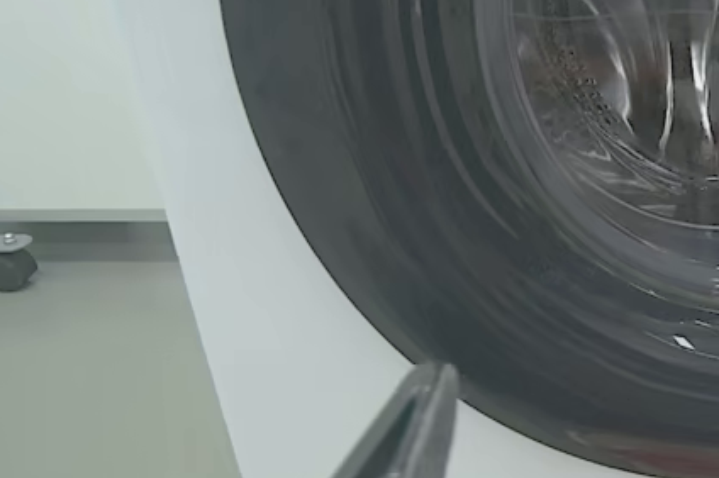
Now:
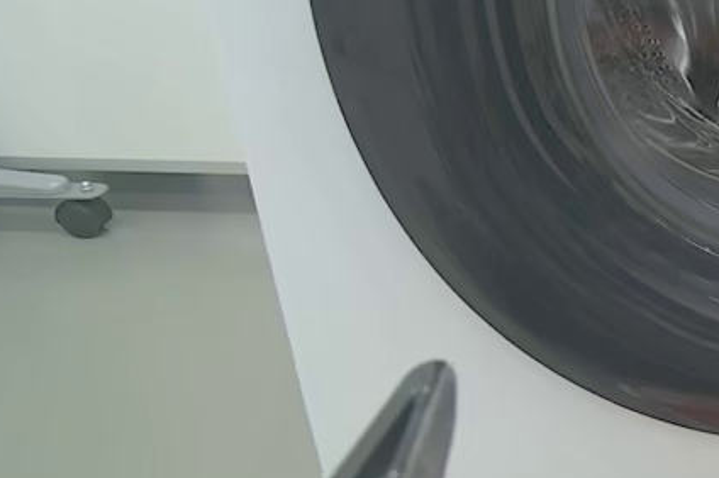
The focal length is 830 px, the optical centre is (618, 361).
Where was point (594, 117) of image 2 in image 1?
[531, 160]
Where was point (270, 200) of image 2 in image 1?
[193, 251]
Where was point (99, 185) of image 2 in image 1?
[22, 237]
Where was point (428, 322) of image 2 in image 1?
[362, 375]
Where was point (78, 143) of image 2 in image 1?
out of view
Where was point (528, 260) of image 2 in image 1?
[468, 307]
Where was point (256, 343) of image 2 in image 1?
[192, 395]
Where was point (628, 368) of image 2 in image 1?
[575, 414]
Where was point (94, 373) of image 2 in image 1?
[18, 433]
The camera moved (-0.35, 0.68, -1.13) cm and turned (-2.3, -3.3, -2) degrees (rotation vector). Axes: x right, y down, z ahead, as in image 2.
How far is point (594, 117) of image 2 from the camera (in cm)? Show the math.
In image 1: (531, 160)
Lens distortion: small
With the camera's turn undone = (531, 160) rotated by (2.3, 3.3, 2) degrees = (586, 123)
Shift in x = 586 - 594 = -8 px, too small to triangulate
Depth by eye ≈ 41.7 cm
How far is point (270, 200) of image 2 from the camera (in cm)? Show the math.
In image 1: (193, 251)
Lens distortion: small
With the camera's turn undone = (193, 251) rotated by (2.3, 3.3, 2) degrees = (254, 207)
Shift in x = 254 - 270 = -16 px
Pixels from centre = 254 - 618 = -364 px
Depth = (focal length · move right - pixels from centre · move ahead) / shift = (830 · (-0.35) - (-364) · (-1.13)) / (-16) = (-290.5 - 411.32) / (-16) = -701.82 / (-16) = 43.9 cm
